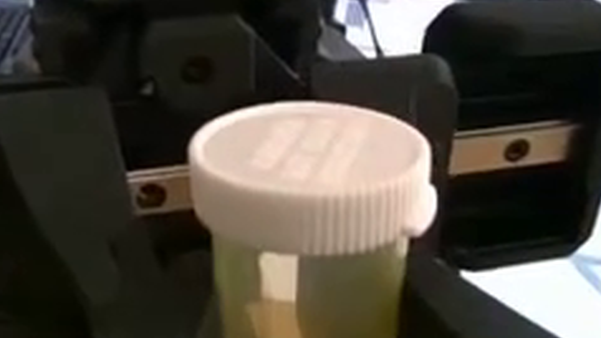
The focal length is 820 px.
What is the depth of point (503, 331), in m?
0.080
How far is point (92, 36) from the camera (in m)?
0.175
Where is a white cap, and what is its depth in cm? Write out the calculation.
Location: (311, 190)
Edges: (190, 179), (428, 179)
Size in pixels = 428 − 190 = 238 px
Physical size ≈ 2.7 cm
Depth = focal length × physical size ÷ size in pixels = 820 × 2.7 ÷ 238 = 9.3 cm
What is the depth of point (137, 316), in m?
0.084
